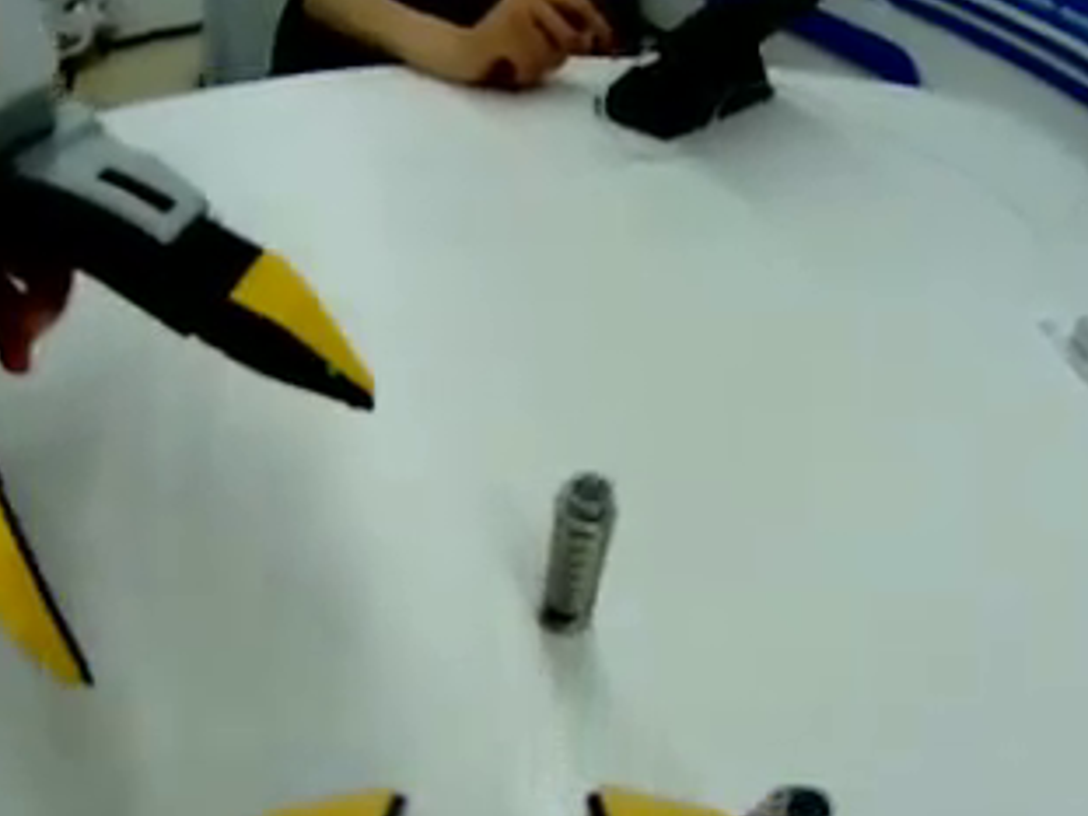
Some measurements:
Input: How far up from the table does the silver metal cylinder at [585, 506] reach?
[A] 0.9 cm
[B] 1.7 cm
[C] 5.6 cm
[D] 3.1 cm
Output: [C]
